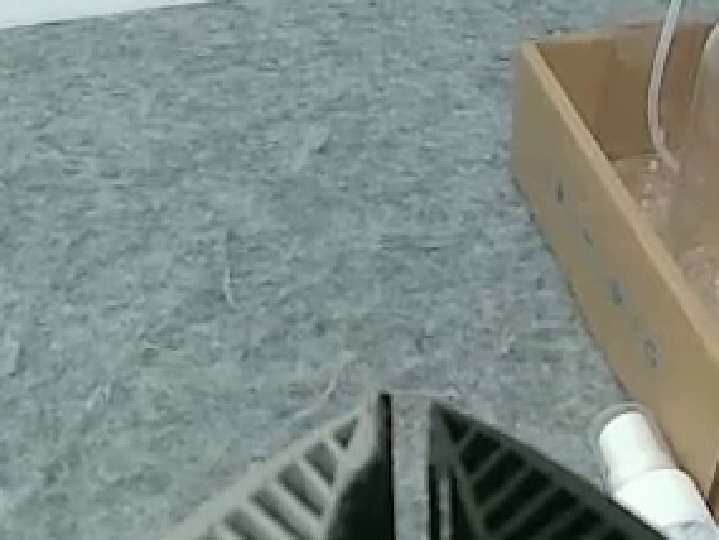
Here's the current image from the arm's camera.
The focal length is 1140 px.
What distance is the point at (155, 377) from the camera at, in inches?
13.5 inches
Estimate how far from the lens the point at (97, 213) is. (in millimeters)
403 millimeters
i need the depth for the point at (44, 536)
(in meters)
0.302 meters
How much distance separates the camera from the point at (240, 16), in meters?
0.507 meters
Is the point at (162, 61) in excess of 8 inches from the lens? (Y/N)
Y
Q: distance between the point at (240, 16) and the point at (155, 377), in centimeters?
21.7 centimeters
